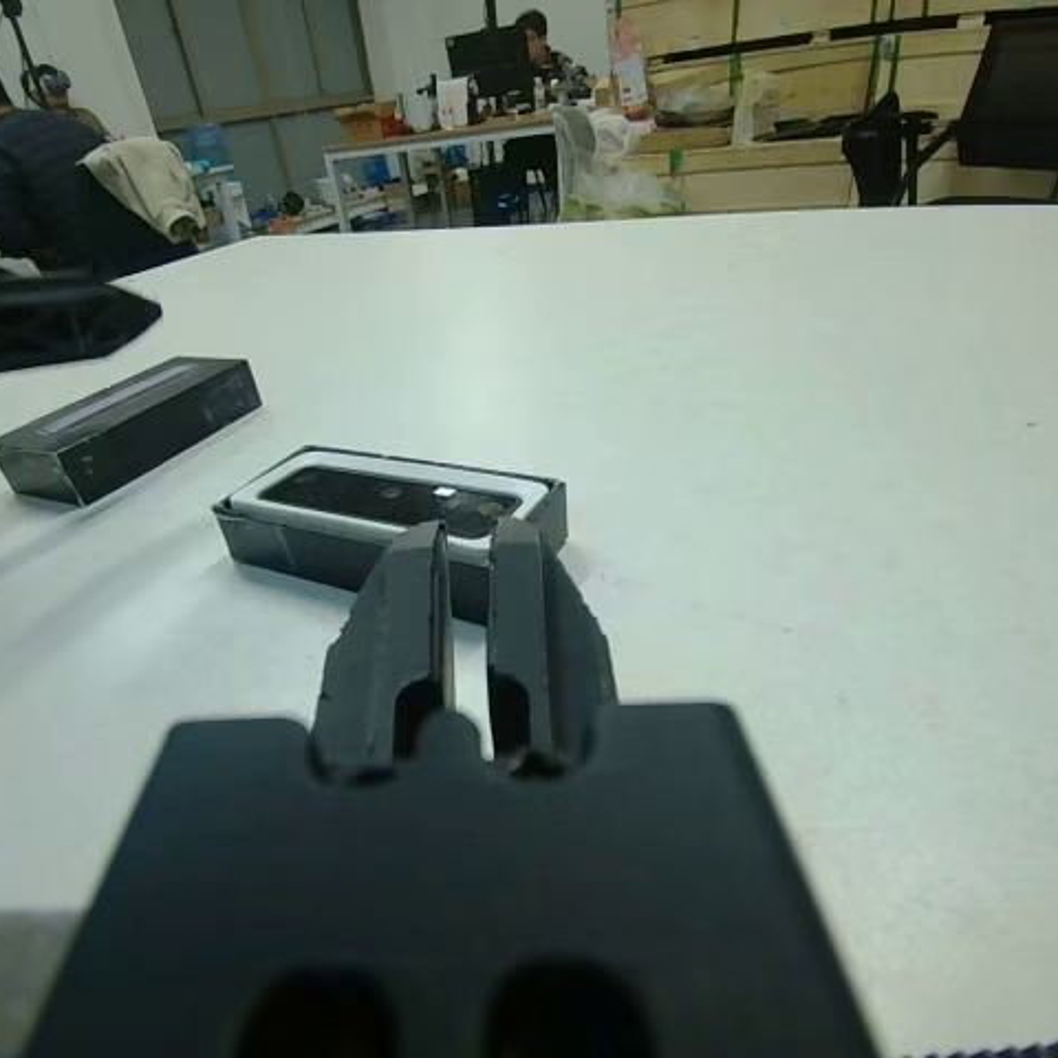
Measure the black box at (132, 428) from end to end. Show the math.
Real span: about 12.4 cm
Opposite edges: (12, 485), (249, 374)
Span in pixels = sqrt((249 - 12)^2 + (485 - 374)^2) = 262 px
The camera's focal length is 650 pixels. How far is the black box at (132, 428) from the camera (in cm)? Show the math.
Depth = focal length * real span / span in pixels = 650 * 12.4 / 262 = 30.8 cm
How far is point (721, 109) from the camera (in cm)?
280.1
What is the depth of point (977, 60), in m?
2.110
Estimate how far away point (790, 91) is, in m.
2.610
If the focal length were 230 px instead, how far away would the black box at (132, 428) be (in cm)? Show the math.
Depth = focal length * real span / span in pixels = 230 * 12.4 / 262 = 10.9 cm
